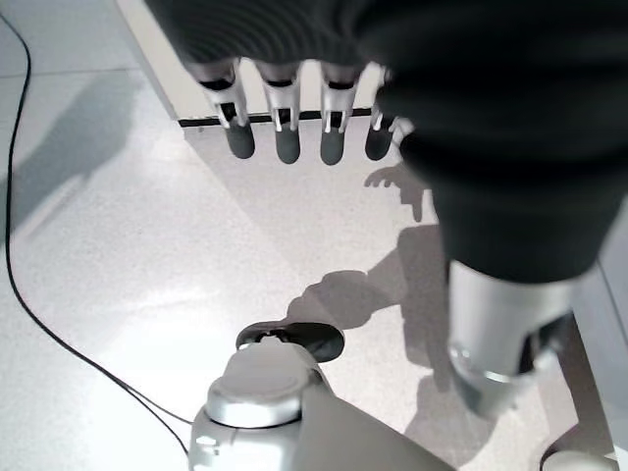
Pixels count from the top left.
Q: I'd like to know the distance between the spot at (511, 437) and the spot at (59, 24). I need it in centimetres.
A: 129.1 centimetres
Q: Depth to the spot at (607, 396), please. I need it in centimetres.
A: 45.9 centimetres
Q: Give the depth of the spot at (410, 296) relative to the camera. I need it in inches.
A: 23.7 inches
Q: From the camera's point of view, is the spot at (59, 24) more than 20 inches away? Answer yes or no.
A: yes
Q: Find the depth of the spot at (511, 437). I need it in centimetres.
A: 55.2 centimetres
